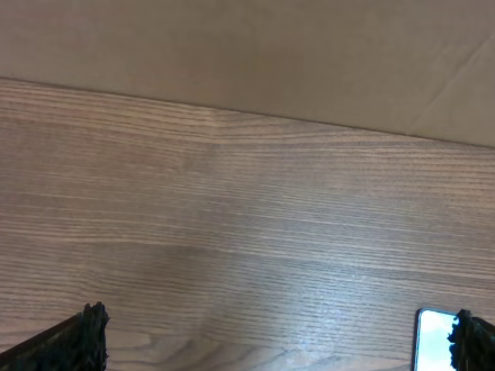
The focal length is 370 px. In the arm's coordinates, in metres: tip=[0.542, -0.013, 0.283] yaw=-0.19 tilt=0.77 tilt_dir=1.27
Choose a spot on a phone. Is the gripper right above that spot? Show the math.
Phone: at (431, 324)
Spot straight below the gripper: (249, 323)
Gap right in the image ≈ 0.186 m
Gap up in the image ≈ 0.000 m
Image right, in the arm's axes = (cos(yaw), sin(yaw)) = (cos(-0.19), sin(-0.19)) = (0.982, -0.189)
Image up, in the arm's axes = (-sin(yaw), cos(yaw)) = (0.189, 0.982)
Move = gap right × image right + gap up × image up = 0.186 × (0.982, -0.189) + 0.000 × (0.189, 0.982) = (0.183, -0.035) m
Target = tip + move = (0.542, -0.013) + (0.183, -0.035) = (0.725, -0.048) m
Distance to move = √(0.183² + (-0.035)²) = 0.186 m
Lined up (within 0.02 m)? 0.186 ≥ 0.02, so no
